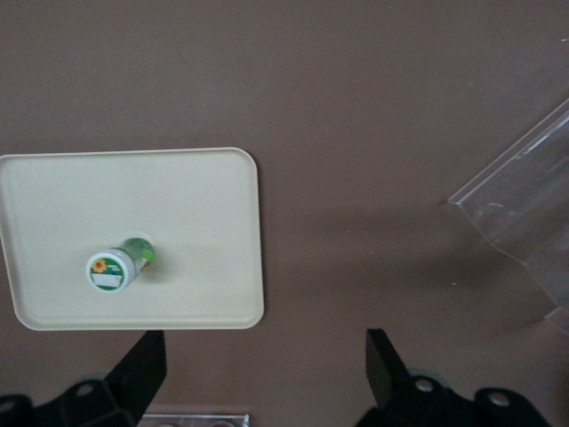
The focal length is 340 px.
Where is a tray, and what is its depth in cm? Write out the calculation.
Pixel: (214, 205)
Edge pixels: (128, 152), (134, 329)
Size in the image = sqrt((134 - 128)^2 + (329 - 152)^2) = 177 px
Real size: about 27.2 cm
Depth = focal length * real size / size in the image = 340 * 27.2 / 177 = 52.2 cm
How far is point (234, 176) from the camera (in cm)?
47.9
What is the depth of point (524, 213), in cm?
48.1
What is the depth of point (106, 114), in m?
0.470
